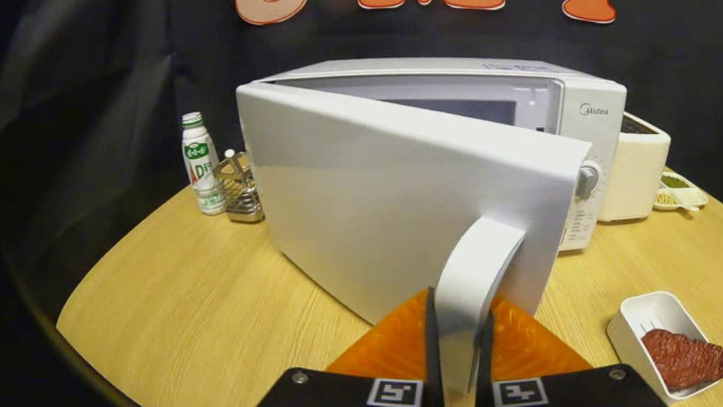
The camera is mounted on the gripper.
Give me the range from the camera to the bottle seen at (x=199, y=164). Estimated at 534 millimetres.
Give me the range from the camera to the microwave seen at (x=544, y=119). Estimated at 280 millimetres.
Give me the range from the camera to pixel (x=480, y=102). Estimated at 299 millimetres.
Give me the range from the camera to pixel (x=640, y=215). Estimated at 365 millimetres.
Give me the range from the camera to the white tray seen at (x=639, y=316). Estimated at 224 millimetres.
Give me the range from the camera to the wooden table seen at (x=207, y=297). Estimated at 387 millimetres.
